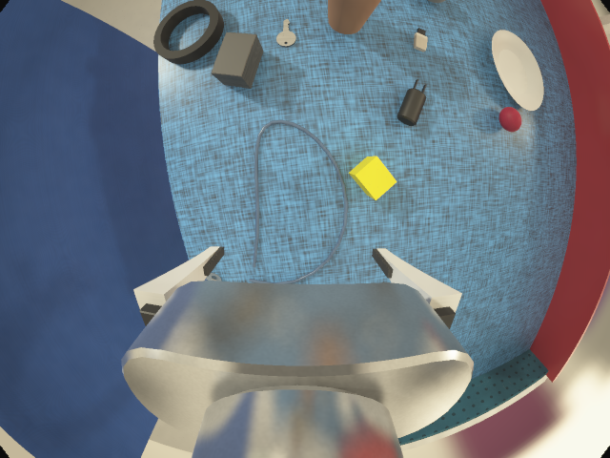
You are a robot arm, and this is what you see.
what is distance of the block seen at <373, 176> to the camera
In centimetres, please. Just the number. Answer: 24.0
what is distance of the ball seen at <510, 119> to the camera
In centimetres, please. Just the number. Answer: 21.7
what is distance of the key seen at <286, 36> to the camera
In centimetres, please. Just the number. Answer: 22.3
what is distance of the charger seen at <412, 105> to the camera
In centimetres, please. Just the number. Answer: 22.9
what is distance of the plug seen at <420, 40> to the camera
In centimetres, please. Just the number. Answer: 21.4
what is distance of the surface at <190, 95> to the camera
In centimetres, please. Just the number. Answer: 24.7
